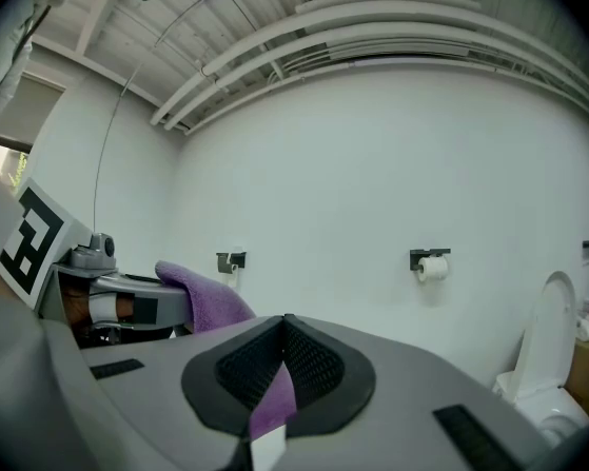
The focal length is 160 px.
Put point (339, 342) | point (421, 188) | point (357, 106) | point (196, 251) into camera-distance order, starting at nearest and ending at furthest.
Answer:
point (339, 342) → point (421, 188) → point (357, 106) → point (196, 251)

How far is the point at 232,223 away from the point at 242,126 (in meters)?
0.875

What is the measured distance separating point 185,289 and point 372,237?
31.15 inches

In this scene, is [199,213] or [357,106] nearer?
[357,106]

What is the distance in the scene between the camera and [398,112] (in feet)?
2.440

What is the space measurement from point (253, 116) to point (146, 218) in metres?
1.434

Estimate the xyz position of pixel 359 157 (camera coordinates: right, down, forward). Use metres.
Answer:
(0.367, -0.434, 0.808)

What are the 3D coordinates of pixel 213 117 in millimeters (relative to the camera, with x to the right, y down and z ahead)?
(-815, -1222, 1299)

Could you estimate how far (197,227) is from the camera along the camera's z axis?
47.88 inches

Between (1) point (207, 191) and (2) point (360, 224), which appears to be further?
(1) point (207, 191)

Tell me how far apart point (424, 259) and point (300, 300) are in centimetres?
62.9

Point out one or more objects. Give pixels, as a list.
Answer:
- small white tag (268,453)

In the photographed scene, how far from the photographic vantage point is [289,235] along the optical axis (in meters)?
0.902

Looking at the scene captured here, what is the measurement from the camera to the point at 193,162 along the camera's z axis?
1398 millimetres

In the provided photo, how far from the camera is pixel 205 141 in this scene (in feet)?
4.495

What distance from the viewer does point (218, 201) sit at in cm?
115.6

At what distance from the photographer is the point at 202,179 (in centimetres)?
127.9

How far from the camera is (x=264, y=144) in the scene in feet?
3.483
